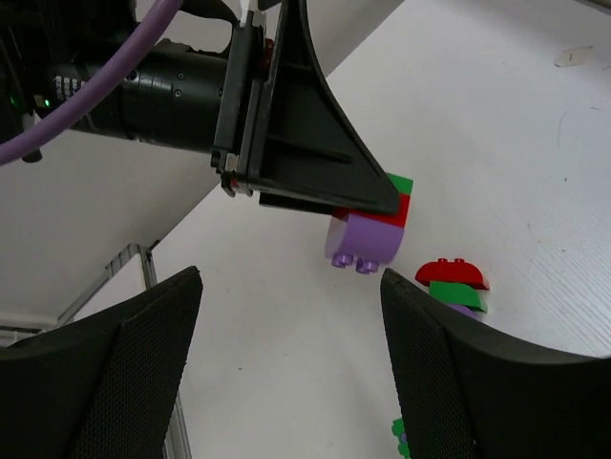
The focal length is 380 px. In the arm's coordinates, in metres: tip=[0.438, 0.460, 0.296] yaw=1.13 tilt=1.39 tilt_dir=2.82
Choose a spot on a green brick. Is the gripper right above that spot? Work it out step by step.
Green brick: pixel (446, 292)
Going straight down, the gripper lands at: (458, 361)
Offset right in the picture ~ 0.007 m (measured in the arm's xy plane; from this camera angle, the point appears left of the landing spot)
Offset up in the picture ~ 0.058 m
Picture right, in the arm's axes = (cos(yaw), sin(yaw)) = (cos(1.13), sin(1.13)) = (0.427, 0.904)
Picture up, in the arm's axes = (-sin(yaw), cos(yaw)) = (-0.904, 0.427)
Move = offset right * picture right + offset up * picture up = 0.007 * (0.427, 0.904) + 0.058 * (-0.904, 0.427) = (-0.049, 0.031) m
Target = tip + move = (0.438, 0.460) + (-0.049, 0.031) = (0.389, 0.491) m
Distance to move = sqrt((-0.049)**2 + 0.031**2) = 0.058 m
Lined up (within 0.02 m)? 0.058 >= 0.02, so no
